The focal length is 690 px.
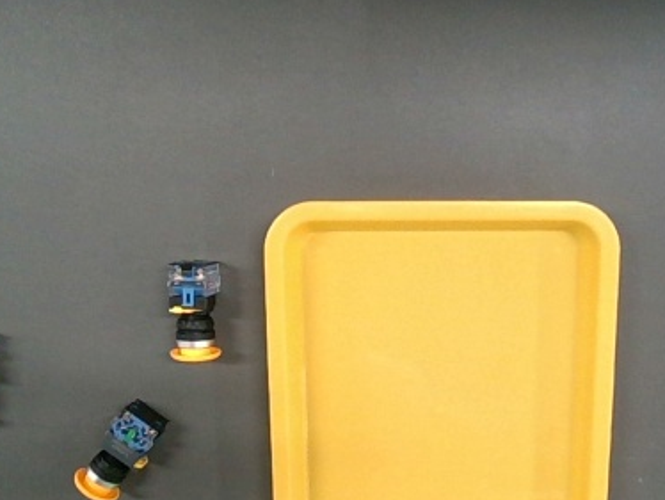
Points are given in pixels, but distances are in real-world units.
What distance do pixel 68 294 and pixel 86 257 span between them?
1.36 inches

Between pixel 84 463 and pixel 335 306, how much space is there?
25.2 cm

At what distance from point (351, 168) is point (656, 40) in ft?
0.821

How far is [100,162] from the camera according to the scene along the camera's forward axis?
0.556 metres

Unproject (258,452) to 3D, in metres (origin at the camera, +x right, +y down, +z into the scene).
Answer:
(-0.061, 0.169, 0.566)

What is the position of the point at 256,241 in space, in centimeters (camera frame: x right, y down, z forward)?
(-5.9, -0.6, 55.1)

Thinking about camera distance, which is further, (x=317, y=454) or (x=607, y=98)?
(x=317, y=454)

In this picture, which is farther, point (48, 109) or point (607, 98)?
point (48, 109)

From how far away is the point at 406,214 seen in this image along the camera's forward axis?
51.1 cm

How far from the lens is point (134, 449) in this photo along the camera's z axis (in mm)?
545

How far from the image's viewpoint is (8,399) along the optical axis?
57.9 cm

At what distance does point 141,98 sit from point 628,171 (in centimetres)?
38.0

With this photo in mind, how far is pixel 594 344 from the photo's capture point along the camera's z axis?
51.5 cm

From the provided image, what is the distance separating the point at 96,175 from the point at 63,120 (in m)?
0.048

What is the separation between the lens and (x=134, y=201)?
0.556 metres

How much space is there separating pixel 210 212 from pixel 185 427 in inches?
7.05

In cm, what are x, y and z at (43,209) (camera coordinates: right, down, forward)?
(-22.7, -3.1, 56.2)

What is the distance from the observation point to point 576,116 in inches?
20.64

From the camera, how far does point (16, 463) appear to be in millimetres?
583

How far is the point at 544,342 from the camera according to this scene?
1.767ft
